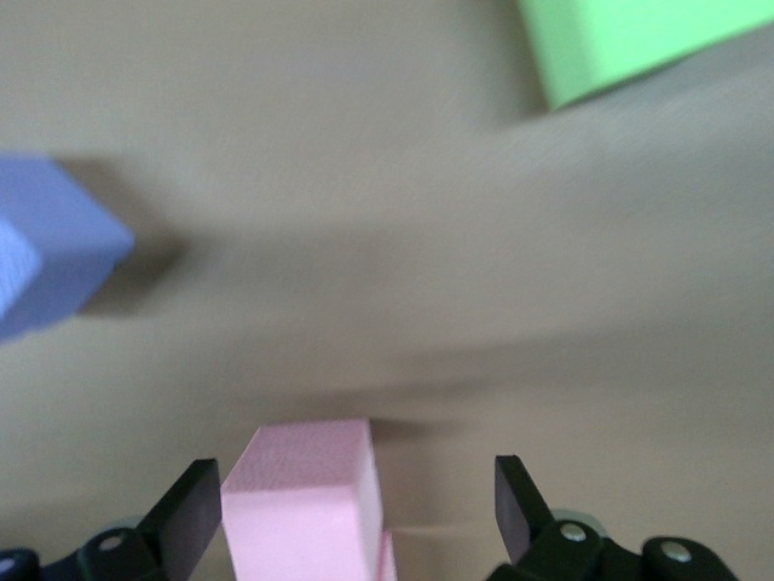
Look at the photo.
Q1. If a robot used the pink block at pixel (302, 499)'s position as its estimate of where the green block at pixel (593, 45) is, which way would that estimate be off in the image, right or left?
A1. left

Q2. To centre the askew purple block at pixel (63, 242), which direction would be productive to pan, left or right?
A2. left

Q3. To push the green block at pixel (593, 45) out of the shot without it ever being centred, should the camera turn left or right?
A3. left

Q4. If a box is put right beside the askew purple block at pixel (63, 242) on its right-hand side in the picture, is it horizontally closer to the pink block at pixel (302, 499) than the askew purple block at pixel (63, 242) is?
A4. yes

